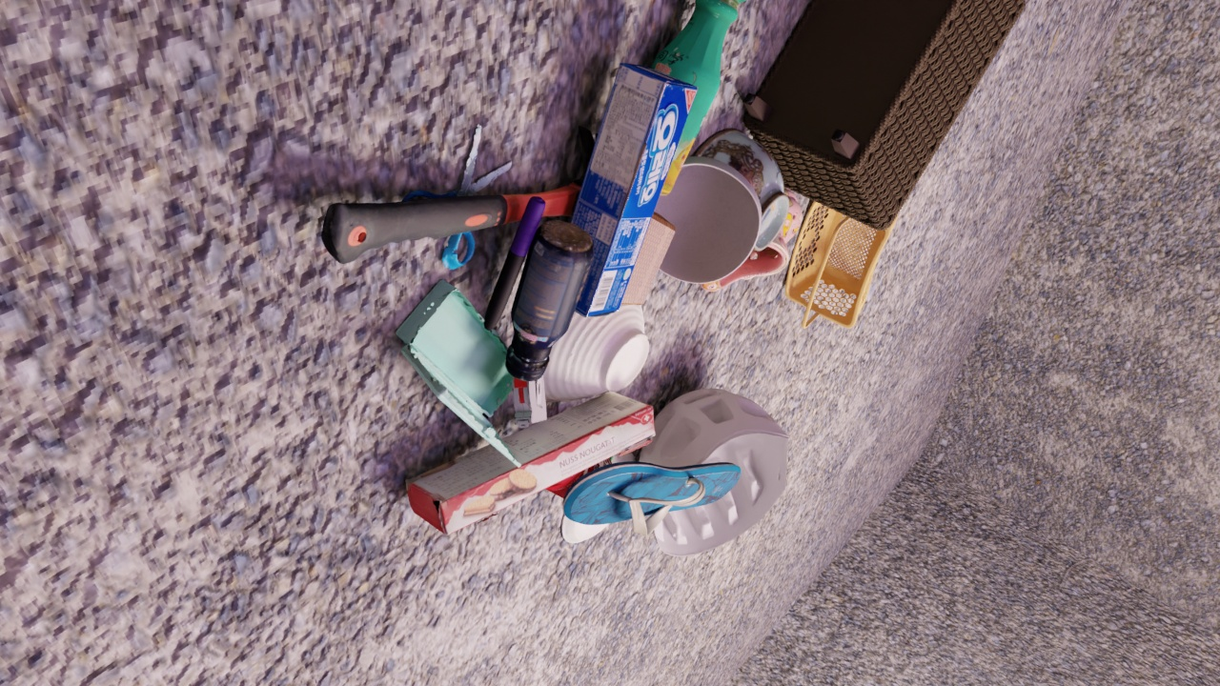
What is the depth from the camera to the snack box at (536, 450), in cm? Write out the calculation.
Edges: (415, 514), (652, 407)
Real size parallel to the image plane ≈ 27.6 cm
Apparent size = √((652 - 415)² + (514 - 407)²) = 260 px
Focal length ≈ 870 px
Distance = focal length · real size / apparent size = 870 · 27.6 / 260 = 92.4 cm
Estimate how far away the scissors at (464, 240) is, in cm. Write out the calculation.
Edges: (403, 201), (481, 125)
Real size parallel to the image plane ≈ 8.9 cm
Apparent size = √((481 - 403)² + (201 - 125)²) = 109 px
Distance = focal length · real size / apparent size = 870 · 8.9 / 109 = 71.0 cm
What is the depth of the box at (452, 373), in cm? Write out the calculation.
Edges: (404, 320), (521, 465)
Real size parallel to the image plane ≈ 17.4 cm
Apparent size = √((521 - 404)² + (465 - 320)²) = 186 px
Distance = focal length · real size / apparent size = 870 · 17.4 / 186 = 81.4 cm
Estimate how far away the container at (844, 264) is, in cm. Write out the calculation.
Edges: (842, 214), (802, 326)
Real size parallel to the image plane ≈ 18.2 cm
Apparent size = √((842 - 802)² + (326 - 214)²) = 119 px
Distance = focal length · real size / apparent size = 870 · 18.2 / 119 = 133.1 cm
